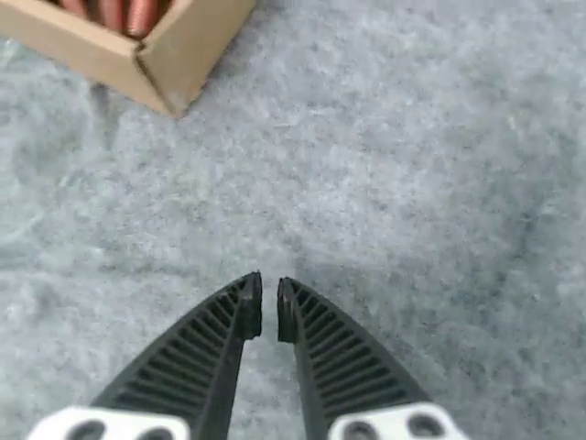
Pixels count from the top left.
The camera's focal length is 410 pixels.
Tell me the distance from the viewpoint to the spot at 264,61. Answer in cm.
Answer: The spot at 264,61 appears at a camera distance of 17.3 centimeters.
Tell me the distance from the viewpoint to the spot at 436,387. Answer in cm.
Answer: The spot at 436,387 appears at a camera distance of 13.5 centimeters.
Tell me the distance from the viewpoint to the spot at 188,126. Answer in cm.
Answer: The spot at 188,126 appears at a camera distance of 16.5 centimeters.
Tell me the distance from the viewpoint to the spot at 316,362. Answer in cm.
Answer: The spot at 316,362 appears at a camera distance of 9.4 centimeters.
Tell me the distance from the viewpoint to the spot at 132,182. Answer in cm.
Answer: The spot at 132,182 appears at a camera distance of 15.9 centimeters.
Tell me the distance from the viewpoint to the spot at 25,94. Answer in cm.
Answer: The spot at 25,94 appears at a camera distance of 17.3 centimeters.
